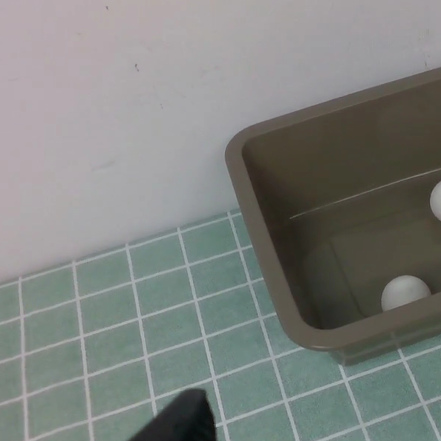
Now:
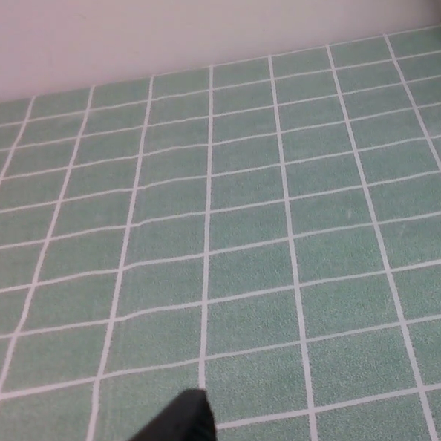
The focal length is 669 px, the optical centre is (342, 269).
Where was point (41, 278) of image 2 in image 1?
out of view
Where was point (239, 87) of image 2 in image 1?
[103, 294]
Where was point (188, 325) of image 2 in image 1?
out of view
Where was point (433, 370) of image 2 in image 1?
out of view
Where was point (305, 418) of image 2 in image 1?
out of view
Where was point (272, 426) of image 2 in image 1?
out of view
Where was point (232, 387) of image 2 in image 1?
out of view
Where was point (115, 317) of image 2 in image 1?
out of view
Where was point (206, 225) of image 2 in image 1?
out of view
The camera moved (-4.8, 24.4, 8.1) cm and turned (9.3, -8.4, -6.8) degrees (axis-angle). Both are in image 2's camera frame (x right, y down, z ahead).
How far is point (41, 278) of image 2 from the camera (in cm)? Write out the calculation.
Match in image 1: out of view, so can't triangulate
Depth ≈ 38.2 cm
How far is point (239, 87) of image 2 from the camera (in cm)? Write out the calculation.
Match in image 1: (103, 294)
Lens distortion: small
With the camera's turn undone = (103, 294) rotated by (-9.3, 8.4, 6.8) degrees = (198, 379)
Disparity in y = 379 − 87 = 292 px
Pixels from centre = 379 − 269 = 110 px
Depth = (focal length × move down − pixels from centre × move ahead) ÷ disparity = (669 × 24.4 − 110 × 8.1) ÷ 292 = (16323.6 − 891) ÷ 292 = 15432.6 ÷ 292 = 52.9 cm
